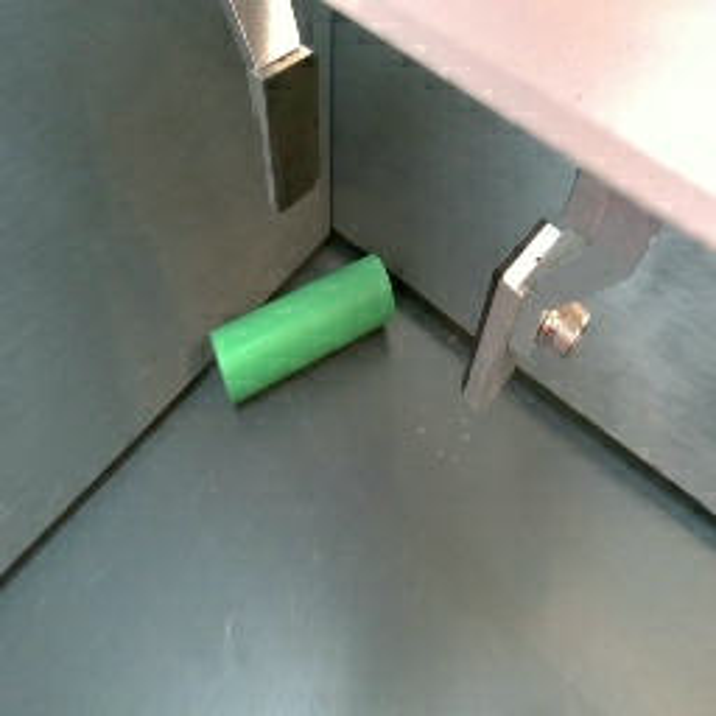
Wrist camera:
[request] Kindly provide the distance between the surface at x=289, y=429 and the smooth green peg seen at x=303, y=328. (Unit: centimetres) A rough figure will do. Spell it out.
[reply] four centimetres
